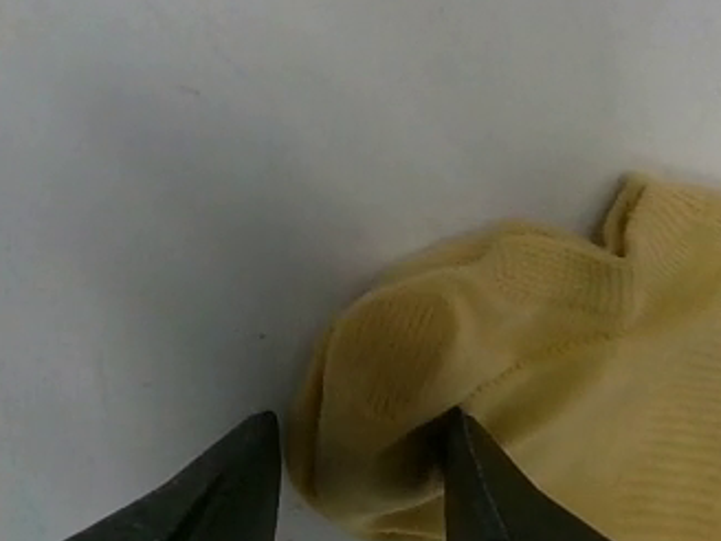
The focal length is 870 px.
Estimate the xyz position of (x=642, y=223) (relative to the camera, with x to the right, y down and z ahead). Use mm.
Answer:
(48, -8, 144)

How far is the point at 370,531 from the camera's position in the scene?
0.157m

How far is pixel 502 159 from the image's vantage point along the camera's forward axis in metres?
0.146

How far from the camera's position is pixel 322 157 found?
138mm

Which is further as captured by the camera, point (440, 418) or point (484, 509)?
point (440, 418)

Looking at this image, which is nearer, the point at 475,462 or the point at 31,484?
the point at 475,462

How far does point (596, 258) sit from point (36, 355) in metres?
0.091

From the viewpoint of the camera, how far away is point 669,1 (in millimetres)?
145

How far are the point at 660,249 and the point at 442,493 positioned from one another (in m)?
0.057

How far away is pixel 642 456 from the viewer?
16.4 cm

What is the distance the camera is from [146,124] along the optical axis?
0.130 m

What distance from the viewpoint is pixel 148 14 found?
12.6 cm

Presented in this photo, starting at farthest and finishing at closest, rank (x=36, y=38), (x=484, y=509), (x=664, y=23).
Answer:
(x=664, y=23), (x=36, y=38), (x=484, y=509)

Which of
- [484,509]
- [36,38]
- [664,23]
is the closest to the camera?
[484,509]

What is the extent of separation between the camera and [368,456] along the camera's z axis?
0.142 meters

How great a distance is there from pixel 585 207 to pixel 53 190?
0.088 m

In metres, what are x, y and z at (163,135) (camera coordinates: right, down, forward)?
(-0.029, -0.020, 0.131)

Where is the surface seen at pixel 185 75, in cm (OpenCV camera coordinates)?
(-2.6, -2.8, 12.9)

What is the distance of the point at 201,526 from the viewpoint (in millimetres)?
94

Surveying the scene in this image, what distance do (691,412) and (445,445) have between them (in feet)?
0.172

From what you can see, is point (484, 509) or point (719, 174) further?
point (719, 174)

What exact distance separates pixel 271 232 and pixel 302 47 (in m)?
0.029

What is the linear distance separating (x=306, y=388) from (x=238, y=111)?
0.155 ft
